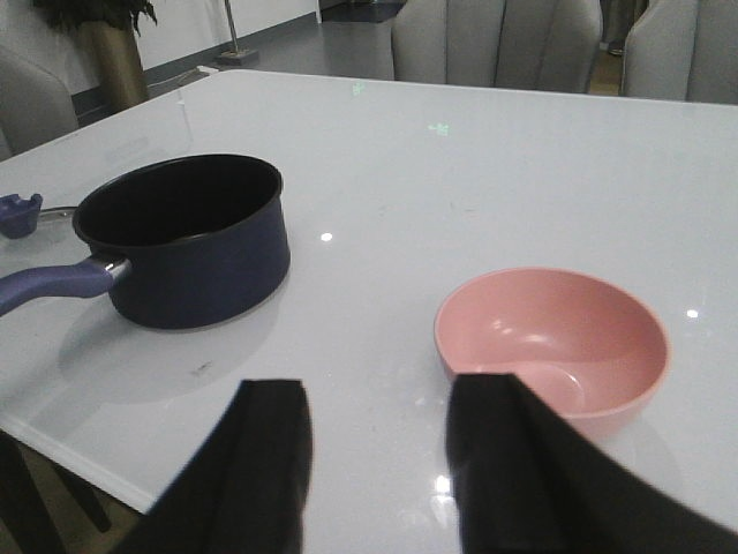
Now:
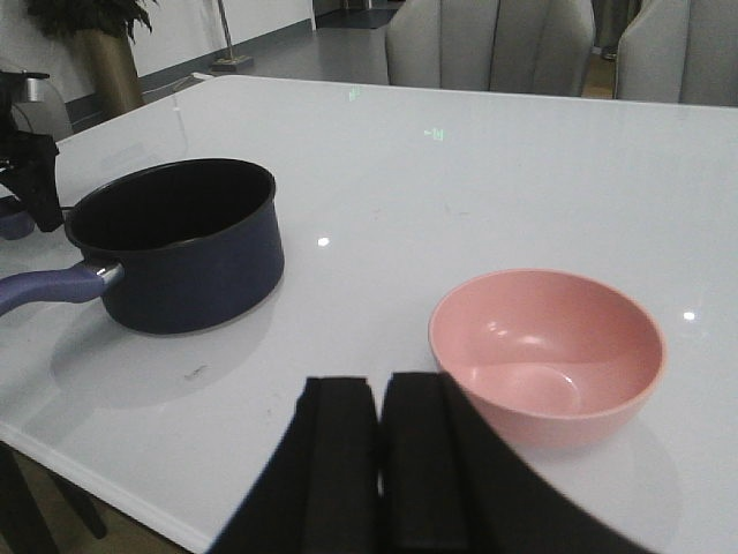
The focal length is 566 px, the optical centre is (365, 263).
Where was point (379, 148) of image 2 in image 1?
[385, 144]
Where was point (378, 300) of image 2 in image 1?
[383, 297]
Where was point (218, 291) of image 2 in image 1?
[224, 287]
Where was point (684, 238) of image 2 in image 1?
[689, 237]
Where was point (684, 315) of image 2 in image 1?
[687, 313]
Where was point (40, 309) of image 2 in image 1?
[48, 304]
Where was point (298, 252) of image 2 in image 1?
[303, 248]
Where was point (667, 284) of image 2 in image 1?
[672, 283]
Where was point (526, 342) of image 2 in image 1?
[531, 340]
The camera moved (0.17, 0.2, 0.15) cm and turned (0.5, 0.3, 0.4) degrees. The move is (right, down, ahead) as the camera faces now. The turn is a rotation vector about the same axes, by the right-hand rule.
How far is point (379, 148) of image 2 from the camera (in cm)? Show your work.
Same point in image 1: (385, 144)
Lens distortion: small
With the camera's turn undone = (385, 144) rotated by (-0.5, -0.3, -0.4) degrees = (381, 149)
Parallax in x = 381 − 379 = 2 px, too small to triangulate
Depth by eye ≈ 77.9 cm
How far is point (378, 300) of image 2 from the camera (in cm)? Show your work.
Same point in image 1: (383, 297)
Lens distortion: small
With the camera's turn undone = (383, 297) rotated by (-0.5, -0.3, -0.4) degrees = (380, 302)
Parallax in x = 380 − 378 = 2 px, too small to triangulate
Depth by eye ≈ 47.9 cm
